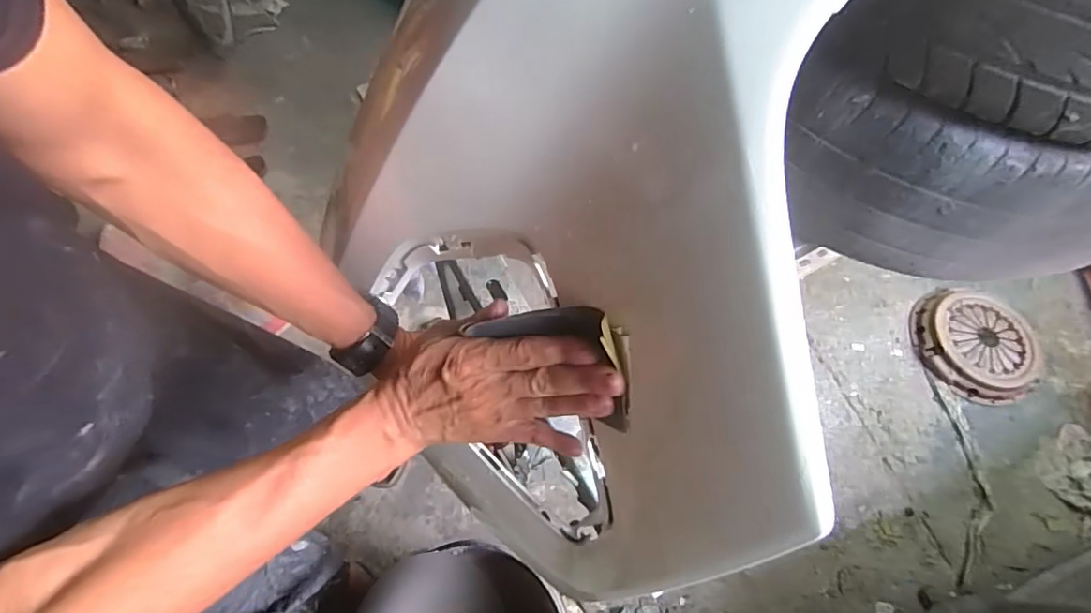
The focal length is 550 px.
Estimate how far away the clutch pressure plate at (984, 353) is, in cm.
133.4
